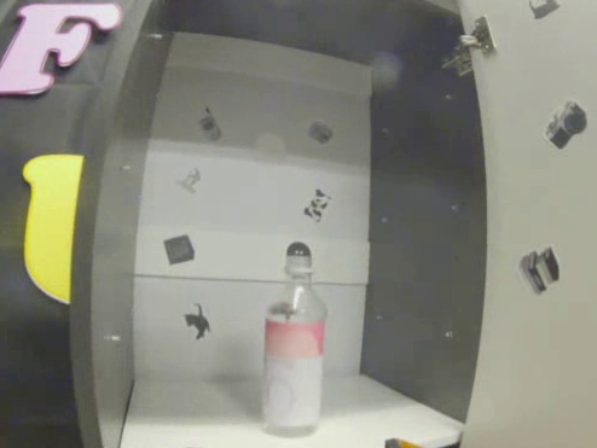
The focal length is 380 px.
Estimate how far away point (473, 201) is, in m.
0.41
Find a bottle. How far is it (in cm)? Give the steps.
Position in the image: (294, 318)
Endpoints: (264, 337), (323, 341)
Span in pixels = sqrt((323 - 264)^2 + (341 - 337)^2) = 59 px
True span ≈ 5.9 cm
Depth = focal length * true span / span in pixels = 380 * 5.9 / 59 = 38.0 cm
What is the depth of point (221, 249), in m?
0.57
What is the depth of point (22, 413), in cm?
55.4
